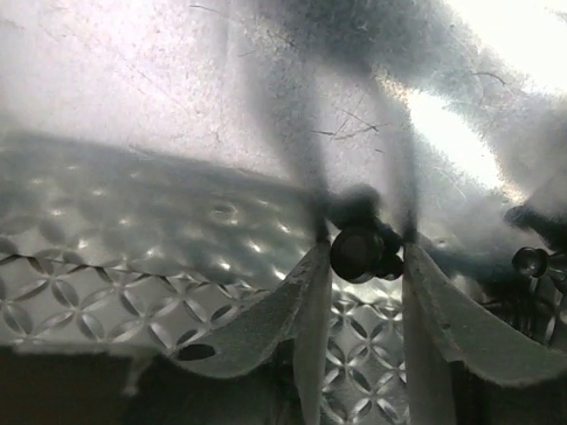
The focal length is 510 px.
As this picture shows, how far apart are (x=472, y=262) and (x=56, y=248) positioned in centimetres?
12.5

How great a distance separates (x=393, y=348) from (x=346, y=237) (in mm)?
48

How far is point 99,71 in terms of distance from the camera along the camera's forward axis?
105mm

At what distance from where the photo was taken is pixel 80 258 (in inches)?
6.29

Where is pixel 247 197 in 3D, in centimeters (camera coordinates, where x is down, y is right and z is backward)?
(-0.4, -0.9, -13.6)

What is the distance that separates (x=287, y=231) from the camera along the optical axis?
14.8cm

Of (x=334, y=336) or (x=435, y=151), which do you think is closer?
(x=435, y=151)

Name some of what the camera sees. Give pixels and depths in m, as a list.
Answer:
- tray (99, 82): 0.108 m

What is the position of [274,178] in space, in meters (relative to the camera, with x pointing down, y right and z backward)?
(-0.009, -0.002, -0.129)

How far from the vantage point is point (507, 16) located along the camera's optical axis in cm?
8.8

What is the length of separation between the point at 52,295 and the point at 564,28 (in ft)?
0.488

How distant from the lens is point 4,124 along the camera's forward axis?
11.8cm

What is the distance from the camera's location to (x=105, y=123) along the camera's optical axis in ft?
0.384

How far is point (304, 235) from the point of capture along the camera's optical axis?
14.9 centimetres

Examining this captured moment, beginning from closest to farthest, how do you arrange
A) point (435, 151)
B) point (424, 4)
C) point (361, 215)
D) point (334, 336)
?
point (424, 4) < point (435, 151) < point (361, 215) < point (334, 336)

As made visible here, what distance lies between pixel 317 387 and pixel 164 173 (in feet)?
0.220

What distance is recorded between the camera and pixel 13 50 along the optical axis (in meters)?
0.103

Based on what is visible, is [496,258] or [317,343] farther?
[496,258]
